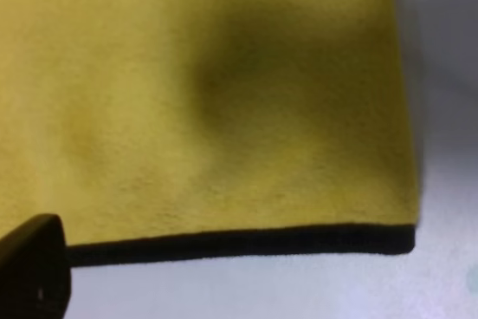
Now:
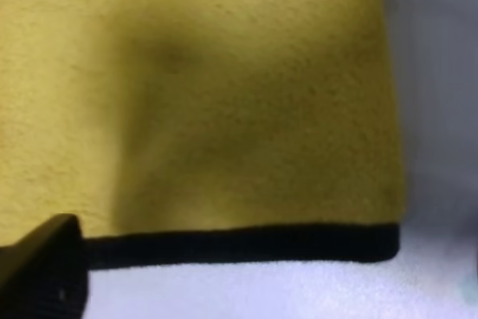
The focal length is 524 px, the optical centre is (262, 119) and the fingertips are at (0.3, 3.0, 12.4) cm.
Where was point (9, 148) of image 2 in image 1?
[106, 164]
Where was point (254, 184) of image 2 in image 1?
[295, 187]
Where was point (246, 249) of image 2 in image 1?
[294, 244]
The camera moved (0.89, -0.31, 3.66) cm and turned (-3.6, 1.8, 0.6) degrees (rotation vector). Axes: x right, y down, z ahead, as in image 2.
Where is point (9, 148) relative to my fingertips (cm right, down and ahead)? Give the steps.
Same point in image 1: (106, 164)
Lens distortion: small
With the camera's turn undone = (106, 164) rotated by (3.6, -1.8, -0.6) degrees = (89, 133)
Shift in x = 89 - 9 = 80 px
Pixels from centre = 89 - 262 = -173 px
Depth = (focal length * move right - pixels from centre * move ahead) / shift = (524 * 0.89 - (-173) * 3.66) / 80 = (466.36 - (-633.18)) / 80 = 1099.54 / 80 = 13.7 cm
Right of the camera = (x - centre x) * depth / focal length = (9 - 262) * 13.7 / 524 = -6.6 cm
Down from the camera = (y - centre y) * depth / focal length = (148 - 119) * 13.7 / 524 = 0.8 cm
From the fingertips = (right, down, depth) - fingertips = (-6.6, 0.8, 13.7) - (0.3, 3.0, 12.4) = (-6.9, -2.2, 1.3) cm
Is that point where the fingertips would close? no
